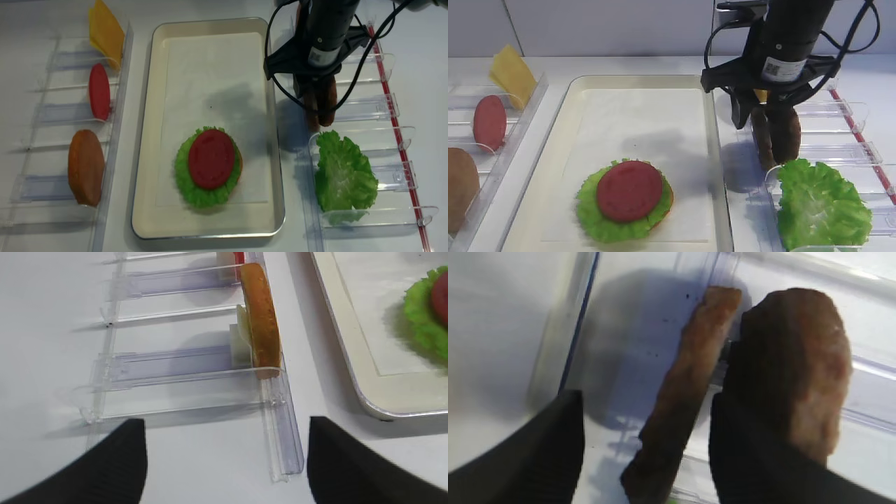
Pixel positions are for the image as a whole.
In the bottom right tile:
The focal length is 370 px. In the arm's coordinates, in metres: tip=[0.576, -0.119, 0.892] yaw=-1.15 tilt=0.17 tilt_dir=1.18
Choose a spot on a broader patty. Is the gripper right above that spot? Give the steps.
Broader patty: pixel (796, 369)
Where the gripper would land: (650, 410)
Error right in the image ~ 0.044 m
Error up in the image ~ 0.017 m
Image right, in the arm's axes = (cos(yaw), sin(yaw)) = (cos(-1.15), sin(-1.15)) = (0.408, -0.913)
Image up, in the arm's axes = (-sin(yaw), cos(yaw)) = (0.913, 0.408)
Move = error right * image right + error up * image up = 0.044 * (0.408, -0.913) + 0.017 * (0.913, 0.408) = (0.033, -0.033) m
Goal = tip + move = (0.576, -0.119) + (0.033, -0.033) = (0.609, -0.152) m
Length of the move = sqrt(0.033**2 + (-0.033)**2) = 0.047 m
Lined up (within 0.02 m)? 0.047 >= 0.02, so no
